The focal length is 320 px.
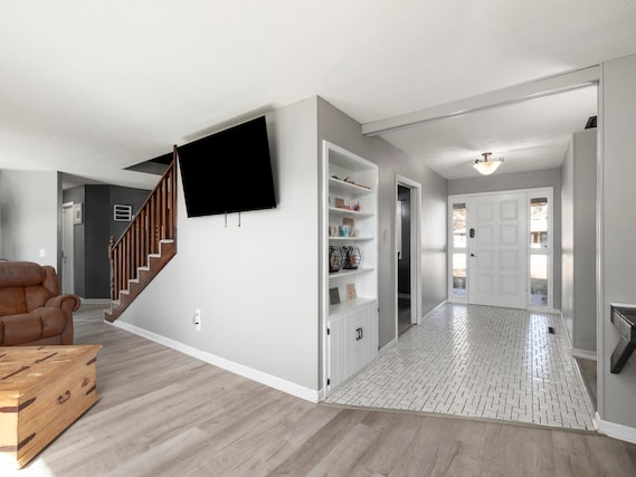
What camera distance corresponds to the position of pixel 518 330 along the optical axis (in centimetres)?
436

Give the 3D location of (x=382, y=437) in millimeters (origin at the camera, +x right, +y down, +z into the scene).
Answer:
(404, 1243, 2010)

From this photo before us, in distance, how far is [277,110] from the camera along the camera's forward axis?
276 centimetres

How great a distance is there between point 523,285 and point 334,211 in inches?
172

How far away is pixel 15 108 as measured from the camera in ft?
8.82

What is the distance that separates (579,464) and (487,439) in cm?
44

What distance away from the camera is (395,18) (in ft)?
5.41

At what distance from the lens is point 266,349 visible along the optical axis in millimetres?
2800

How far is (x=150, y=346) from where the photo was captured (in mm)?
3738

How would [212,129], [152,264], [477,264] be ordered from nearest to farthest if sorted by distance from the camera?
[212,129]
[152,264]
[477,264]

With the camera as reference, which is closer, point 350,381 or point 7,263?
point 350,381

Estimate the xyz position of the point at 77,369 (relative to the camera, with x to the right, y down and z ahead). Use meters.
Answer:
(-1.68, 0.92, 2.22)

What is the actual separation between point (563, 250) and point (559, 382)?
240cm

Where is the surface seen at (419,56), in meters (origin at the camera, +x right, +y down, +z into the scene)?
(0.63, -1.13, 2.00)

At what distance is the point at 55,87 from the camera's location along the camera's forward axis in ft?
7.68

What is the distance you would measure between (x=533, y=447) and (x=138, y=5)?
3210 millimetres

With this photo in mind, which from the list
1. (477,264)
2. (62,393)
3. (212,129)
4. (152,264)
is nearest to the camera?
(62,393)

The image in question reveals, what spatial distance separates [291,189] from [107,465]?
6.93ft

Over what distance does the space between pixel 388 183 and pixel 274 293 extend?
1.87 metres

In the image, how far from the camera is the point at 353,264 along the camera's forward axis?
3.23 m

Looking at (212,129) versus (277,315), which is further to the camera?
(212,129)

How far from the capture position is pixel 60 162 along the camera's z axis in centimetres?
445

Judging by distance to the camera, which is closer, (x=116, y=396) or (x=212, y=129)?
(x=116, y=396)
